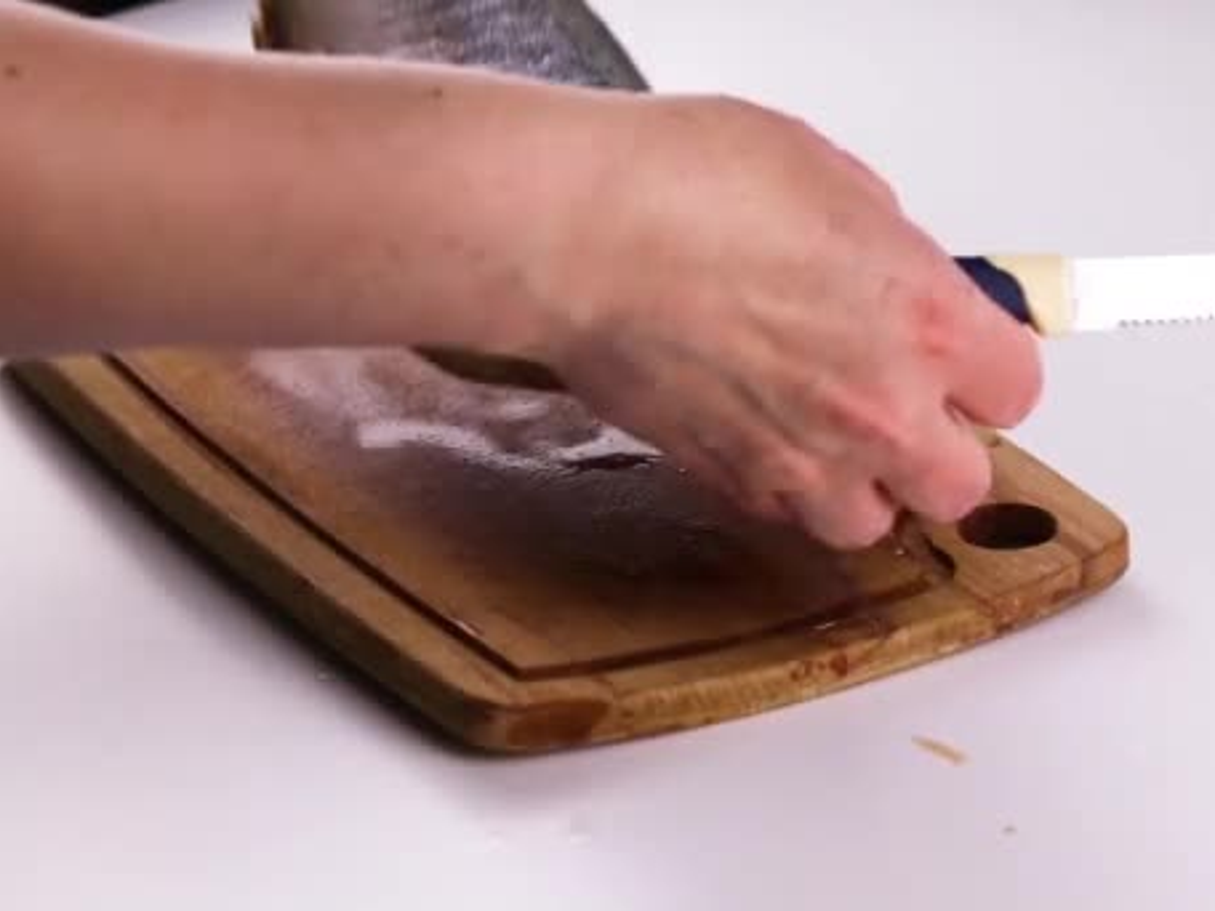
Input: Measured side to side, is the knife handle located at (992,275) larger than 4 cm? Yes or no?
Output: no
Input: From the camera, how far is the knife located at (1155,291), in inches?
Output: 30.7 in
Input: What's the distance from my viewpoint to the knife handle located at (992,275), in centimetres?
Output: 76.9 cm
